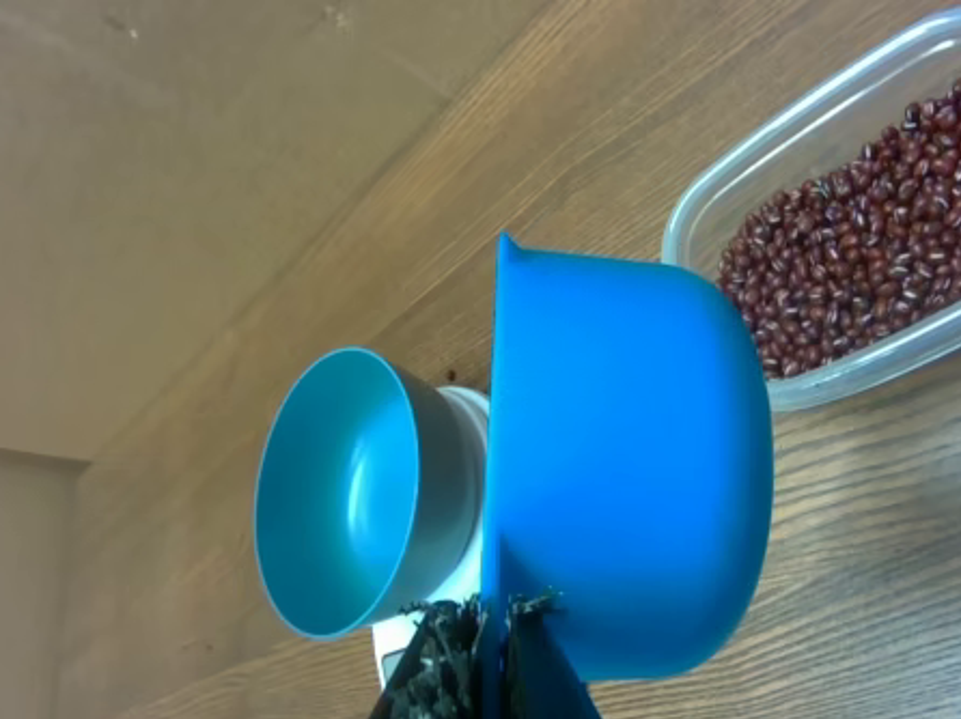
- Give me the range from the camera to the bright blue scoop. (in metres) Number only.
= 0.10
- How long is the bright blue scoop from one end to the other? (in metres) Number only.
= 0.07
